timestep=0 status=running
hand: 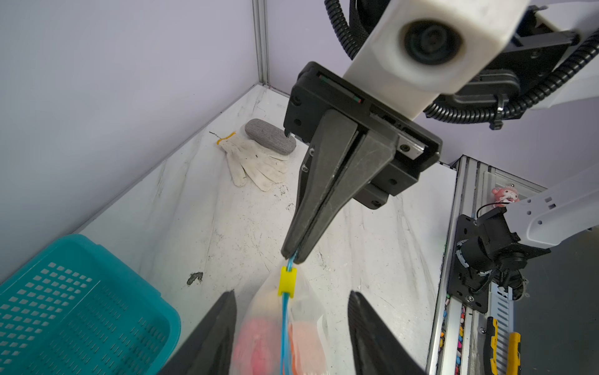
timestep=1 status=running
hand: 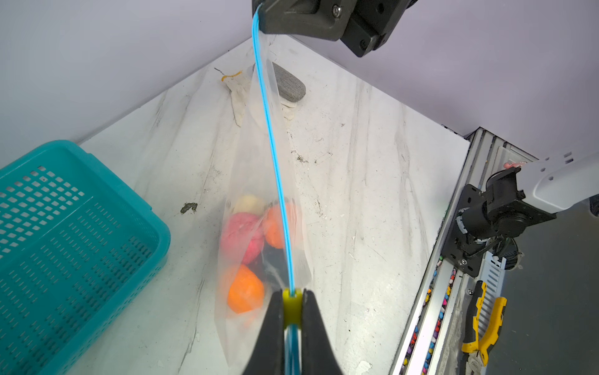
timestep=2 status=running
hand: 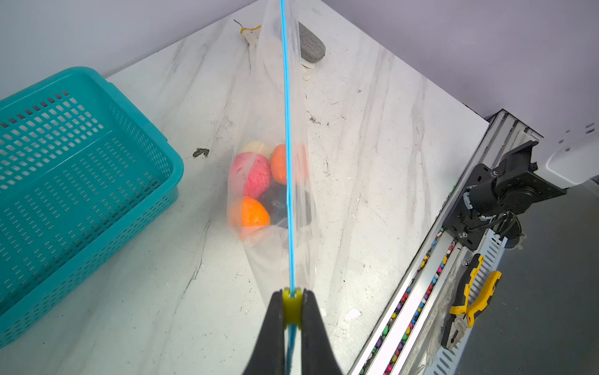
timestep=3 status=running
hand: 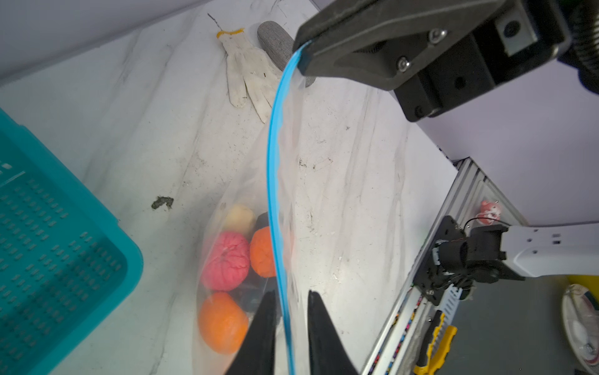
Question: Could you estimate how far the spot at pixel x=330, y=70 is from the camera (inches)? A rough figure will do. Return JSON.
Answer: {"answer_in": 4}

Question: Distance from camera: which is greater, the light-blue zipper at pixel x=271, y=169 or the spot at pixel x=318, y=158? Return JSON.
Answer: {"answer": "spot at pixel x=318, y=158"}

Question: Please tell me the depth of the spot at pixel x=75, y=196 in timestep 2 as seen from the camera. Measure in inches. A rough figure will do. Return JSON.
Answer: {"answer_in": 14}

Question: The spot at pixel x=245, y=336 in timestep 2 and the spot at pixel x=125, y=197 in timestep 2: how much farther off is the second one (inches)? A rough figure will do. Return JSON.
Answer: {"answer_in": 2}

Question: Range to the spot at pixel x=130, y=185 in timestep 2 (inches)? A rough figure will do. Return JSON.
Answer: {"answer_in": 15}

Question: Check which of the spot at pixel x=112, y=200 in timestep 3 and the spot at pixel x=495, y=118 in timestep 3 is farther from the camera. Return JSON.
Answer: {"answer": "spot at pixel x=495, y=118 in timestep 3"}

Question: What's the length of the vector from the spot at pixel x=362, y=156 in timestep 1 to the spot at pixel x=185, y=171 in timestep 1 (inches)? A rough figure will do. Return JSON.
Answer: {"answer_in": 16}

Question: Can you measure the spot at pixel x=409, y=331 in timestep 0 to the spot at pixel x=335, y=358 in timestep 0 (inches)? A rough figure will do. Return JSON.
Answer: {"answer_in": 6}

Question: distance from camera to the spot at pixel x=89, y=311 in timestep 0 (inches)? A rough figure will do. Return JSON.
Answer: {"answer_in": 15}

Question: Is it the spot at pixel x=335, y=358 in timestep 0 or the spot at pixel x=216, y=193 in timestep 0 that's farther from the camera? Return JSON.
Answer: {"answer": "spot at pixel x=216, y=193 in timestep 0"}

